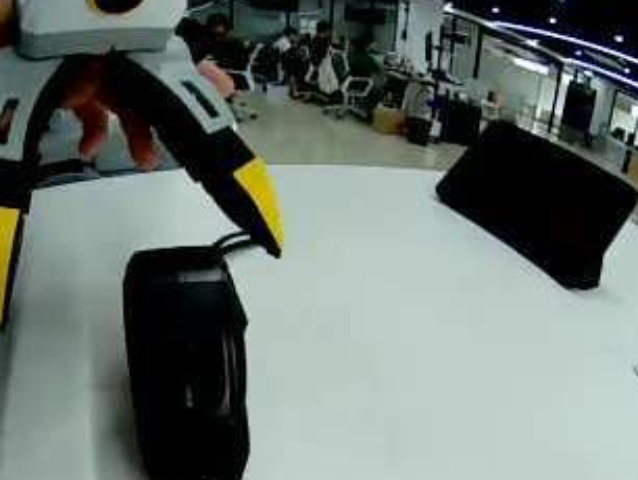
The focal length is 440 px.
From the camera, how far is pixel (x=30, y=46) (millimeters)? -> The depth is 155 mm.
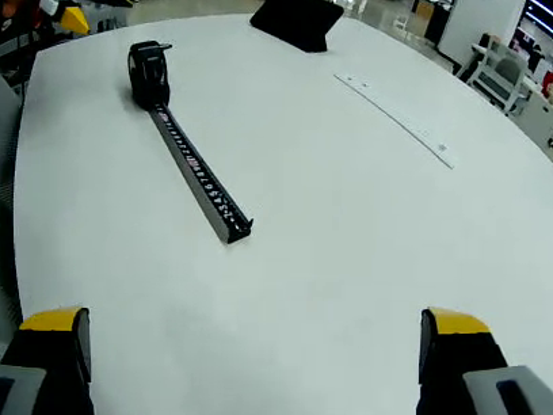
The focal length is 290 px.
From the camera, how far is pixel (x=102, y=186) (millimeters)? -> The depth is 265 mm.
